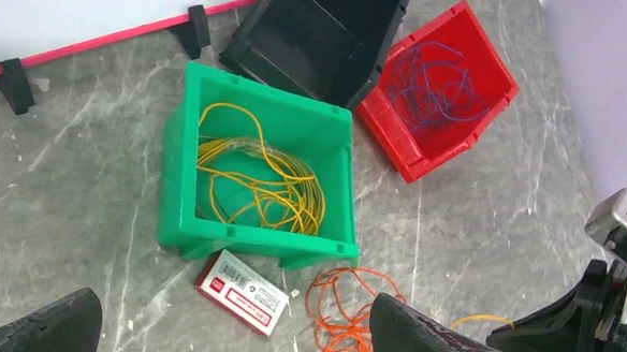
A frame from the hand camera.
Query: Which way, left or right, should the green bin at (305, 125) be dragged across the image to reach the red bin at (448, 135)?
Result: right
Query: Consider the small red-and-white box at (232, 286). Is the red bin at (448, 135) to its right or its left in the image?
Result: right
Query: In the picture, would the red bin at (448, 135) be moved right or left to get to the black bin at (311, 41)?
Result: left
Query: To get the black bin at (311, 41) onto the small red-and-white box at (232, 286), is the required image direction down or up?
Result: down
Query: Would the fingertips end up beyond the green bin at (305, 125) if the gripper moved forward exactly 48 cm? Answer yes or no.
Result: yes
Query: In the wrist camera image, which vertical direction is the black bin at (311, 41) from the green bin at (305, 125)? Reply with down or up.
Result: up
